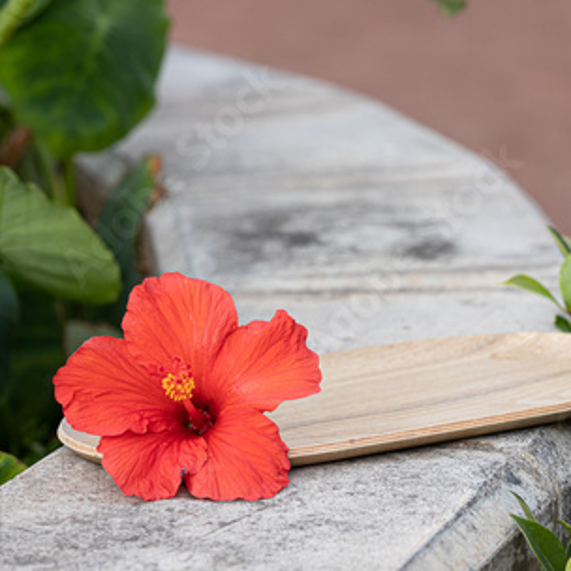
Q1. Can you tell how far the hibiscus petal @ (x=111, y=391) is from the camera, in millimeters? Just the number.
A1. 680

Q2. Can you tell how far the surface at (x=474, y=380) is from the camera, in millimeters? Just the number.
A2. 761

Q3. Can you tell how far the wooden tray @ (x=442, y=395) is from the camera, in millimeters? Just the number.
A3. 745

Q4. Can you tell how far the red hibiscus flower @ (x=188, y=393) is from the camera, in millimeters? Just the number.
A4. 683

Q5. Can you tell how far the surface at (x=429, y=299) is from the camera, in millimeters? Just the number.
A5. 918

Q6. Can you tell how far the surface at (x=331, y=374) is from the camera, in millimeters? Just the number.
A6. 775

